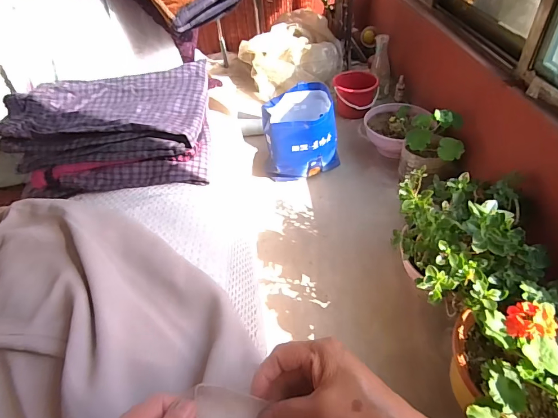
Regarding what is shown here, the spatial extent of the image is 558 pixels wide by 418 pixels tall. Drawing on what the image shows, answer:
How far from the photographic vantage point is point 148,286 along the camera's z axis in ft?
1.445

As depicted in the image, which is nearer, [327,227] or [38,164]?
[38,164]

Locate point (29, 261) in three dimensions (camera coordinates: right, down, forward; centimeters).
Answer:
(-31.0, 6.4, 46.4)

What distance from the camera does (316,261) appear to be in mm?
1178

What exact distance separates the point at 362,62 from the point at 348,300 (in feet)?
5.548

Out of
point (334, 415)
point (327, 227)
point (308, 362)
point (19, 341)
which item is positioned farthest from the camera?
point (327, 227)

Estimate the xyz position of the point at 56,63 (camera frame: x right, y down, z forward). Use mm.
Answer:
(-427, -280, 691)

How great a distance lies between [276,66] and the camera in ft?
6.583

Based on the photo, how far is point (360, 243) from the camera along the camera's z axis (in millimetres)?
1236

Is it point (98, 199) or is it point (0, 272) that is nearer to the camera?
point (0, 272)

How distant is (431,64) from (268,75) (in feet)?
2.825

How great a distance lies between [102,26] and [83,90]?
13.6 centimetres

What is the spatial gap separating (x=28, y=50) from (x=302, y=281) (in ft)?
2.857

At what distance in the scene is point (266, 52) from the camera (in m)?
2.061

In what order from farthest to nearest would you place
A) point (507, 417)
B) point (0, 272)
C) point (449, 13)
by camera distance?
1. point (449, 13)
2. point (507, 417)
3. point (0, 272)

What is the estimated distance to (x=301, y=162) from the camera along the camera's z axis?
1.384 meters

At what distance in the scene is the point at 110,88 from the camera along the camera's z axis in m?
0.639

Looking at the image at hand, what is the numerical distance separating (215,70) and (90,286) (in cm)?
225.8

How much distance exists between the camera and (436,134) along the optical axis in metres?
1.309

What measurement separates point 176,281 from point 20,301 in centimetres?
17.3

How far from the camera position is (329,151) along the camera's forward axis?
140.7 centimetres

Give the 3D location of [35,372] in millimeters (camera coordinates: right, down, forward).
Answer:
(-236, 158, 370)

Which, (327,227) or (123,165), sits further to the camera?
(327,227)
